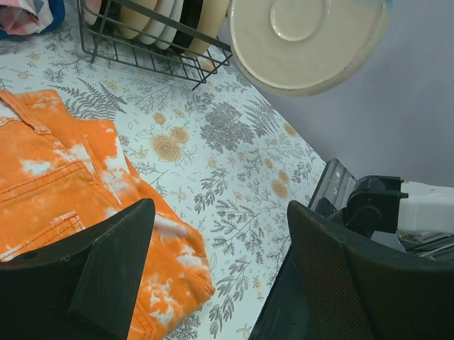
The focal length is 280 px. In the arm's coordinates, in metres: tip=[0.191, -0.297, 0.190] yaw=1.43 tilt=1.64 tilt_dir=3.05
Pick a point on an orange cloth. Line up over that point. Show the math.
Orange cloth: at (68, 176)
Going straight down, the gripper lands at: (113, 299)
Error right in the image: about -0.078 m
Error up in the image: about 0.078 m
Image right, in the arm's axes = (cos(yaw), sin(yaw)) = (cos(1.43), sin(1.43)) = (0.140, 0.990)
Image up, in the arm's axes = (-sin(yaw), cos(yaw)) = (-0.990, 0.140)
Move = error right * image right + error up * image up = -0.078 * (0.140, 0.990) + 0.078 * (-0.990, 0.140) = (-0.088, -0.066) m
Target = tip + move = (0.191, -0.297) + (-0.088, -0.066) = (0.103, -0.363) m
Distance to move = sqrt((-0.088)^2 + (-0.066)^2) = 0.110 m
Lined up before moving (within 0.02 m)? 0.110 >= 0.02, so no
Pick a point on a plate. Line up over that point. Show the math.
Plate: at (296, 47)
Going straight down, the gripper lands at: (113, 299)
Error right in the image: about 0.089 m
Error up in the image: about 0.266 m
Image right, in the arm's axes = (cos(yaw), sin(yaw)) = (cos(1.43), sin(1.43)) = (0.140, 0.990)
Image up, in the arm's axes = (-sin(yaw), cos(yaw)) = (-0.990, 0.140)
Move = error right * image right + error up * image up = 0.089 * (0.140, 0.990) + 0.266 * (-0.990, 0.140) = (-0.251, 0.125) m
Target = tip + move = (0.191, -0.297) + (-0.251, 0.125) = (-0.060, -0.172) m
Distance to move = sqrt((-0.251)^2 + 0.125^2) = 0.280 m
Lined up before moving (within 0.02 m)? 0.280 >= 0.02, so no
